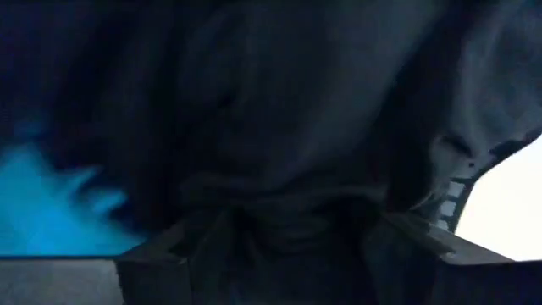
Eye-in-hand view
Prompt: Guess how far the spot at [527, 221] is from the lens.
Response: 153 mm.

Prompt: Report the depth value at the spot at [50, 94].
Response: 85 mm.

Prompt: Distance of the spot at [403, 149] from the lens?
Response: 96 mm.

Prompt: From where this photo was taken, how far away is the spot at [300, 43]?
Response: 79 mm.

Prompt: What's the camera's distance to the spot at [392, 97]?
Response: 92 mm.

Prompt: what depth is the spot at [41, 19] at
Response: 78 mm.

